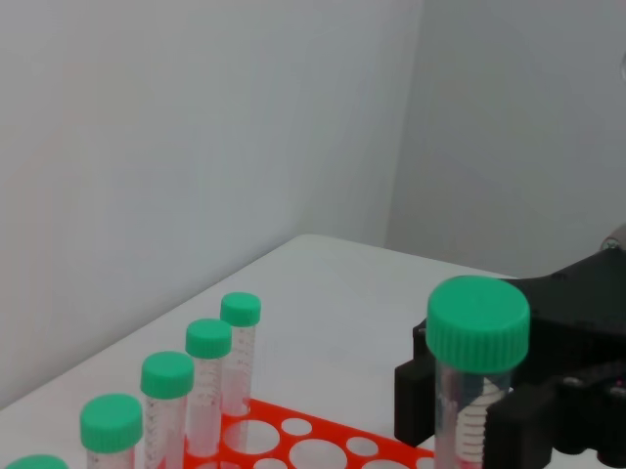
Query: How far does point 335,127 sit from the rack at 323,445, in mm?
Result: 583
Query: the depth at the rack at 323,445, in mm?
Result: 331
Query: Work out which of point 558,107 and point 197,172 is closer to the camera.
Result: point 197,172
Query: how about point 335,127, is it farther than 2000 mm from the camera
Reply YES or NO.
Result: NO
